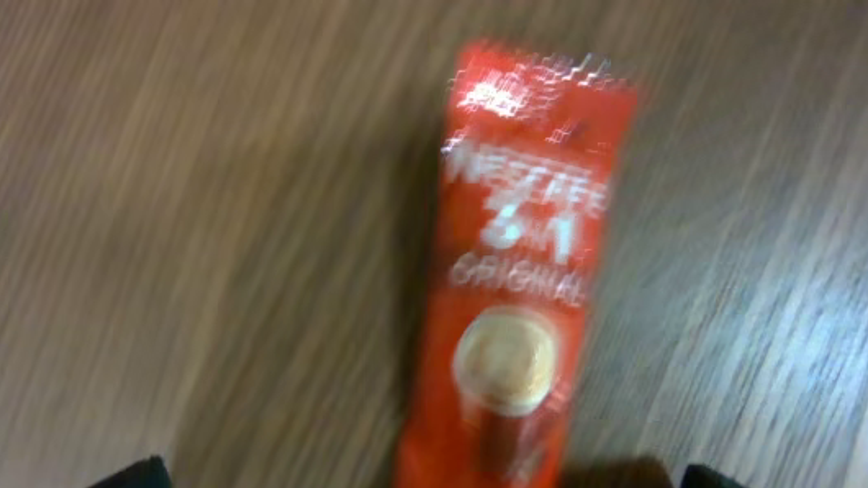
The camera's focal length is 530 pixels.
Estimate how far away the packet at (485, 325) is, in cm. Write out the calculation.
Real span ≈ 2.8 cm
Edges: (426, 314), (580, 345)
Span in pixels = √((580 - 426)² + (345 - 314)²) = 157 px
Depth = focal length × real span / span in pixels = 530 × 2.8 / 157 = 9.5 cm
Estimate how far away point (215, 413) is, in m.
0.103
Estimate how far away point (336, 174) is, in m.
0.108
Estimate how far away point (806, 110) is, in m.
0.110
